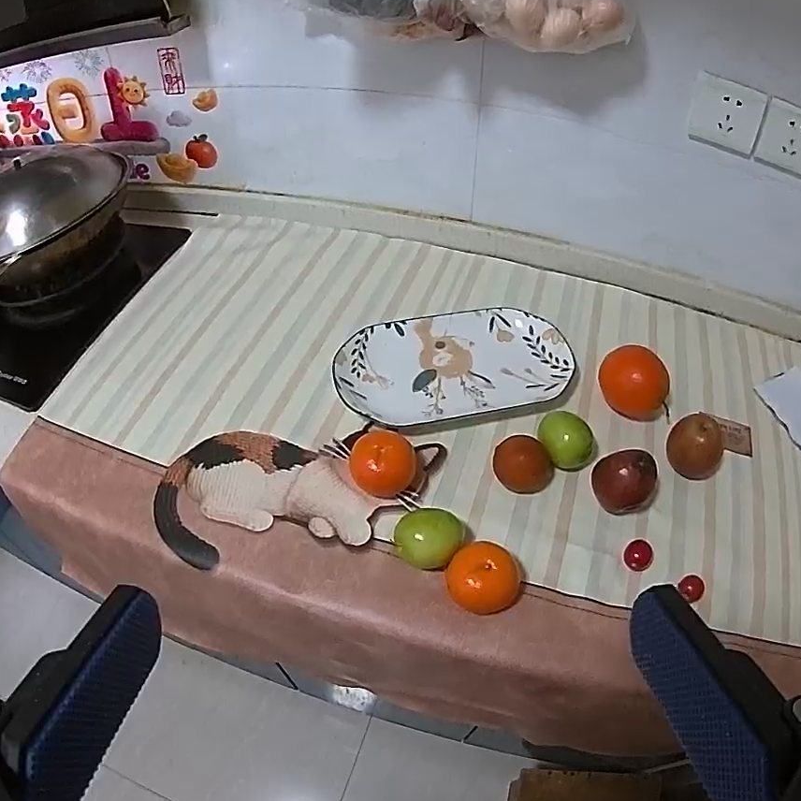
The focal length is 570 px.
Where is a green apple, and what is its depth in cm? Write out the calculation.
Position in the image: (429, 537)
Edge pixels: (399, 516), (454, 555)
Size in the image = sqrt((454 - 399)^2 + (555 - 516)^2) = 67 px
True size ≈ 5.9 cm
Depth = focal length * true size / size in the image = 570 * 5.9 / 67 = 50.2 cm
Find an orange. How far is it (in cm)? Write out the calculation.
Position in the image: (382, 462)
Edge pixels: (359, 440), (406, 487)
Size in the image = sqrt((406 - 359)^2 + (487 - 440)^2) = 66 px
True size ≈ 6.4 cm
Depth = focal length * true size / size in the image = 570 * 6.4 / 66 = 55.3 cm
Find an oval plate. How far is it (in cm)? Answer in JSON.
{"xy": [455, 367], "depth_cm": 66.4}
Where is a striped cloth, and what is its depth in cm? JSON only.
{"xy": [240, 311], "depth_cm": 74.1}
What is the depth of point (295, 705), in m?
1.126
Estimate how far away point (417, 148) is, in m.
0.725
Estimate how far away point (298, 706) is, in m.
1.124
